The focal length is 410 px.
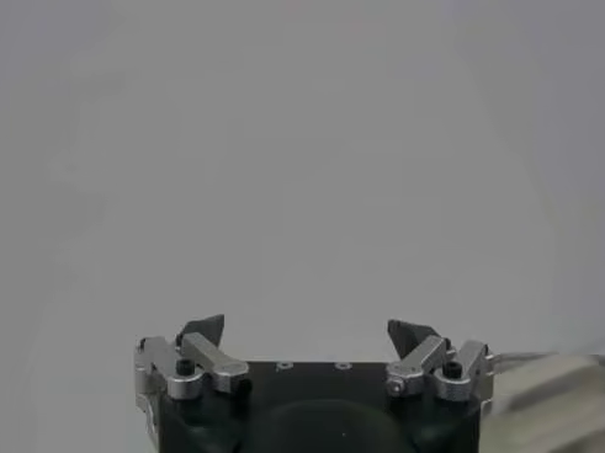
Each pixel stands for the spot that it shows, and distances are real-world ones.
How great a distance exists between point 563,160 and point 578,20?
0.221 meters

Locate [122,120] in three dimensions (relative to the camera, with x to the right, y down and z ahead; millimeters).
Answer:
(-228, -135, 502)

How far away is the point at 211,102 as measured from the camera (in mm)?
534

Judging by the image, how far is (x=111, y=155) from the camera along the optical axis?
0.500 meters

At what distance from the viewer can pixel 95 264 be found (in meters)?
0.500

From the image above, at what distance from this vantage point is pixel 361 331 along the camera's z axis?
0.618 meters

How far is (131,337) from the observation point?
0.519m

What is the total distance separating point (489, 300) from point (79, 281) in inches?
24.40

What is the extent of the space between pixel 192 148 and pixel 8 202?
0.229 m

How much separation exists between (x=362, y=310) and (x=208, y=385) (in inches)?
18.94

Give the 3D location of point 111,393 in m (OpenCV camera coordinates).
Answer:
(-0.250, 0.218, 0.515)

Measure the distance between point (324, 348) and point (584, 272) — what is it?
1.611 feet

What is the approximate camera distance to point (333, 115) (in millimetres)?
582

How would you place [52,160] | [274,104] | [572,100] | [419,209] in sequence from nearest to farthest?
[52,160]
[274,104]
[419,209]
[572,100]

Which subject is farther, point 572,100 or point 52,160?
point 572,100

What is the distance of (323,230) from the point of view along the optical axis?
1.920ft

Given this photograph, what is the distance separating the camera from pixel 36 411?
0.490 meters

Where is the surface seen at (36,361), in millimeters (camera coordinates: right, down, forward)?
(-332, 168, 487)

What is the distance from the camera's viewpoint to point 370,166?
59.9 centimetres

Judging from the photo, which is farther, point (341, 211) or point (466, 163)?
point (466, 163)

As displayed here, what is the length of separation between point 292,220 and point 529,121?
417 mm

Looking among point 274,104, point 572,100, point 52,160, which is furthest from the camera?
point 572,100

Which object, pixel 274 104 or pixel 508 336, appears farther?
pixel 508 336
